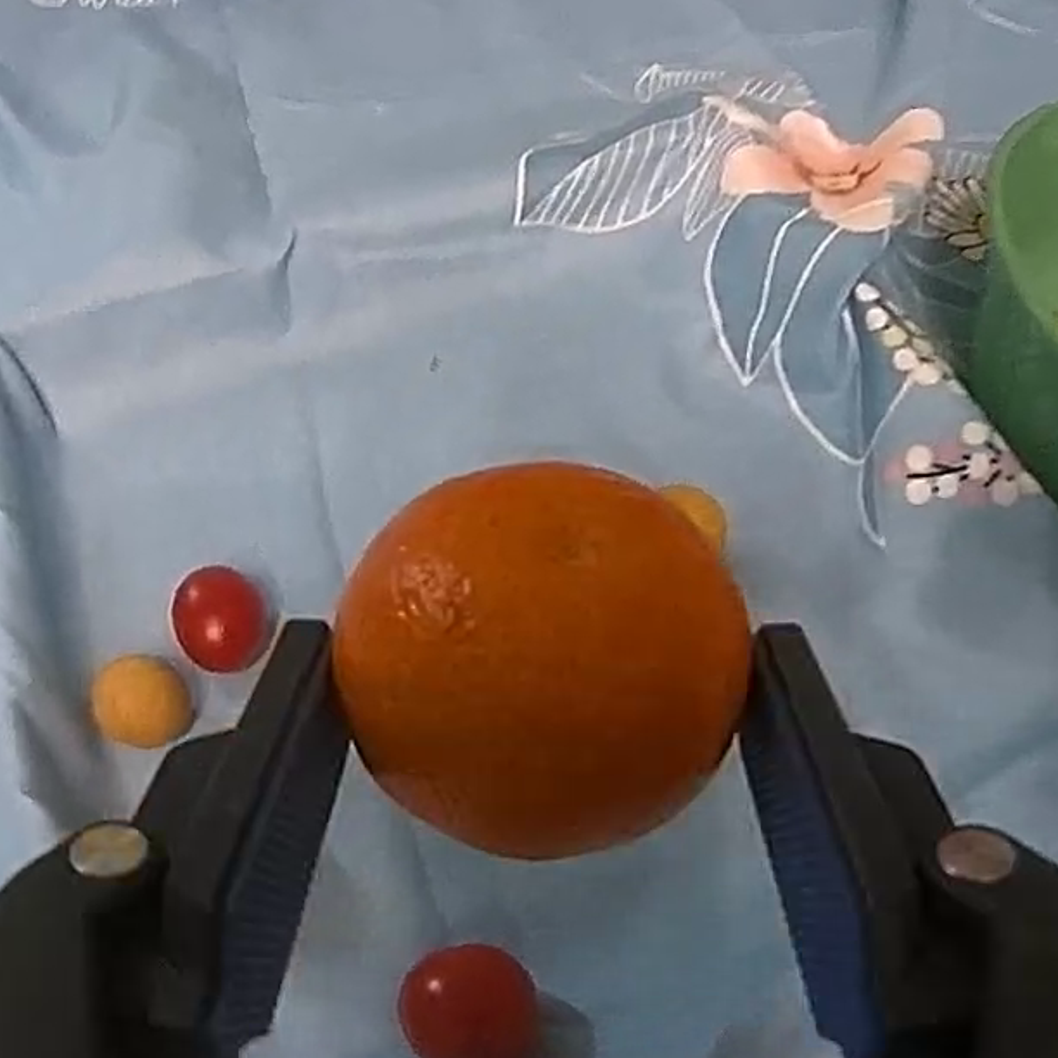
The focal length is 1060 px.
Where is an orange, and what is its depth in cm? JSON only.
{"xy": [538, 638], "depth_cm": 9.9}
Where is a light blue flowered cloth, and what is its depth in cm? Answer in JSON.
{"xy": [87, 208], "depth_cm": 36.1}
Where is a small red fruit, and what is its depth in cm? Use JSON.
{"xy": [471, 1020], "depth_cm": 19.5}
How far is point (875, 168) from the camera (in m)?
0.39
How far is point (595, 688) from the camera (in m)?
0.10
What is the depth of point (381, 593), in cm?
10.5
